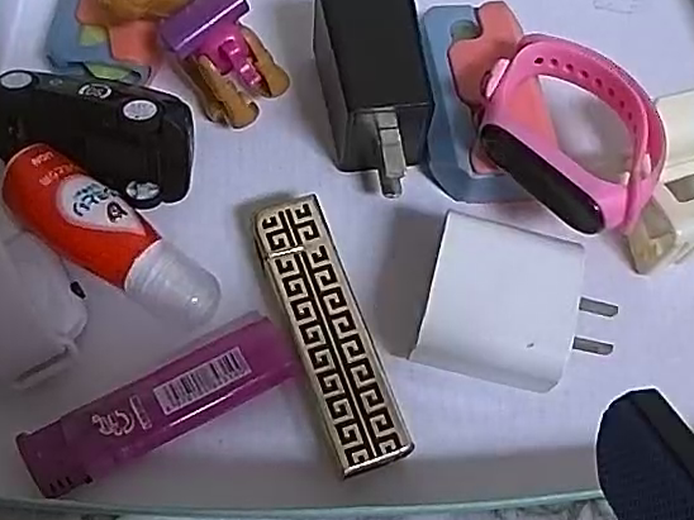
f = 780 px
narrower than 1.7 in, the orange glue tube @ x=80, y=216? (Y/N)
Y
